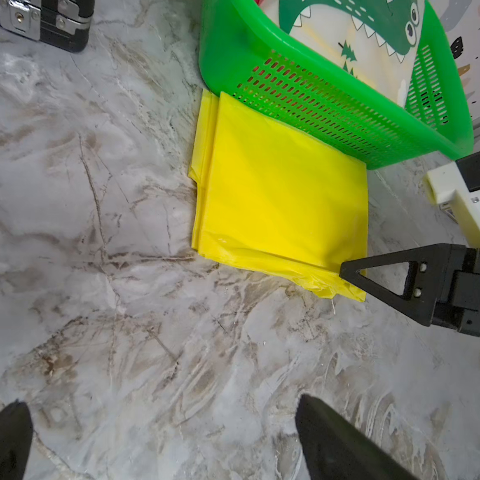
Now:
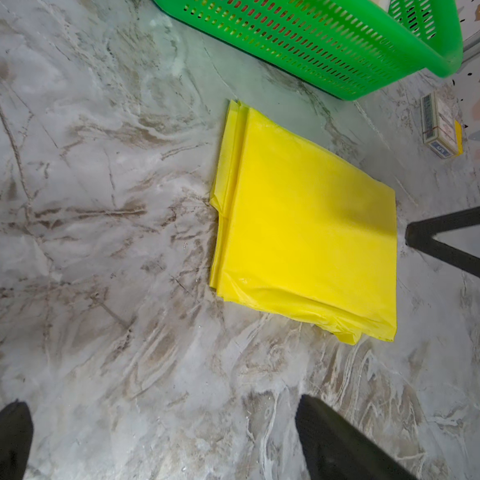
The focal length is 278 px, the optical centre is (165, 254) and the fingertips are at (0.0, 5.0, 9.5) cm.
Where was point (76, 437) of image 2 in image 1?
[129, 455]
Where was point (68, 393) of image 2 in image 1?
[125, 413]
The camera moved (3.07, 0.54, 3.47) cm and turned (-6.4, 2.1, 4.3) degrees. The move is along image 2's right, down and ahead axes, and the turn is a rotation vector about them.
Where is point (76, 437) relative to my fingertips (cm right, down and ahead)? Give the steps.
Match in image 1: (129, 455)
Lens distortion: small
With the camera's turn undone = (129, 455) rotated by (6.4, -2.1, -4.3) degrees = (135, 414)
Disparity in x = 135 − 76 = 59 px
Pixels from centre = 135 − 165 = -30 px
Depth = (focal length × move right − pixels from centre × move ahead) / disparity = (278 × 3.07 − (-30) × 3.47) / 59 = (853.46 − (-104.1)) / 59 = 957.56 / 59 = 16.2 cm
Right of the camera ≈ -5.2 cm
Down from the camera ≈ 10.0 cm
From the fingertips = (right, down, depth) − fingertips = (-5.2, 10.0, 16.2) − (0.0, 5.0, 9.5) = (-5.2, 5.0, 6.7) cm
Between the fingers? no
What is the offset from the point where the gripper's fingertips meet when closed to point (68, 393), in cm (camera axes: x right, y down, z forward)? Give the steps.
Match in image 1: (125, 413)
Lens distortion: small
With the camera's turn undone = (125, 413) rotated by (6.4, -2.1, -4.3) degrees = (127, 378)
Disparity in x = 127 − 68 = 59 px
Pixels from centre = 127 − 165 = -38 px
Depth = (focal length × move right − pixels from centre × move ahead) / disparity = (278 × 3.07 − (-38) × 3.47) / 59 = (853.46 − (-131.86)) / 59 = 985.32 / 59 = 16.7 cm
Right of the camera ≈ -5.9 cm
Down from the camera ≈ 7.8 cm
From the fingertips = (right, down, depth) − fingertips = (-5.9, 7.8, 16.7) − (0.0, 5.0, 9.5) = (-5.9, 2.8, 7.2) cm
Between the fingers? no
